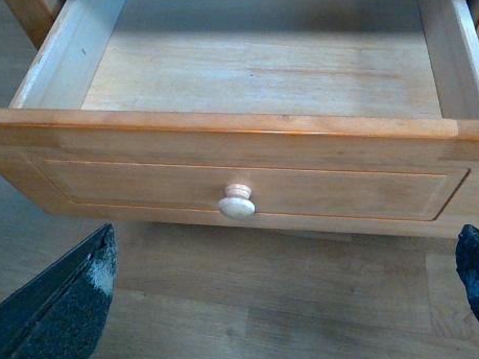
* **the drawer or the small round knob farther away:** The small round knob.
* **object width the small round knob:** 2.1 cm.
